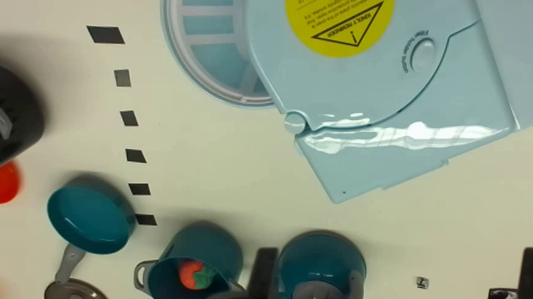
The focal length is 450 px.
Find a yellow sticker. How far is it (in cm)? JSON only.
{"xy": [339, 16], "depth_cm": 27.5}
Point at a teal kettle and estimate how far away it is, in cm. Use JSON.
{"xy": [317, 259], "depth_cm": 57.2}
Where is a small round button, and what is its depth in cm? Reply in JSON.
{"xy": [422, 55], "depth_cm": 28.0}
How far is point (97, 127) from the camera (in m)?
0.559
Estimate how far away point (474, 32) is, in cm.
27.0
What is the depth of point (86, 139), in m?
0.570
